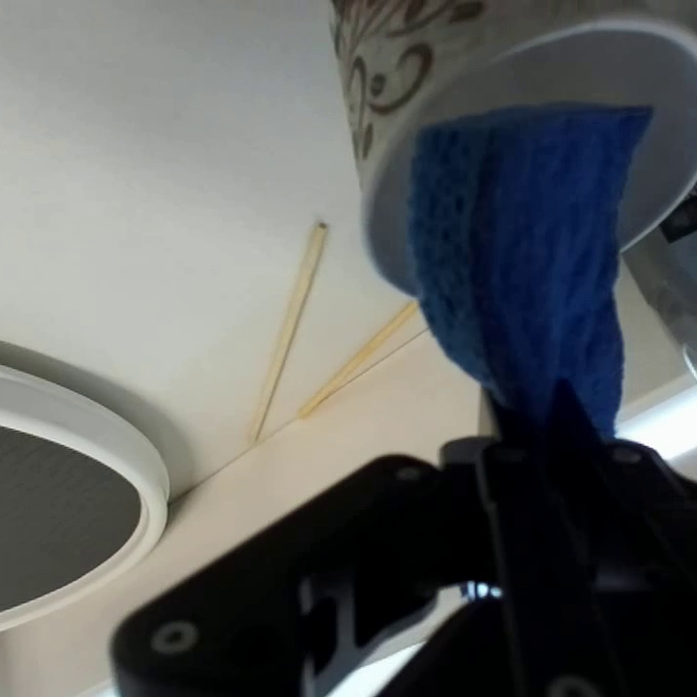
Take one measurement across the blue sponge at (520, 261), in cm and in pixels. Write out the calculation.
True size ≈ 4.4 cm
Edge pixels: (410, 249), (618, 272)
Size in the image = √((618 − 410)² + (272 − 249)²) = 209 px
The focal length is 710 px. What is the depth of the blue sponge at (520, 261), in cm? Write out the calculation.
Distance from the camera = focal length × true size ÷ size in the image = 710 × 4.4 ÷ 209 = 14.9 cm
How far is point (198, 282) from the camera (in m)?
0.34
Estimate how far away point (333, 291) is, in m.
0.38
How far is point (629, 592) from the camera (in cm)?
9.7
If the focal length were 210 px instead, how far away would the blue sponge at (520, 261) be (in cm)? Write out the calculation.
Distance from the camera = focal length × true size ÷ size in the image = 210 × 4.4 ÷ 209 = 4.4 cm
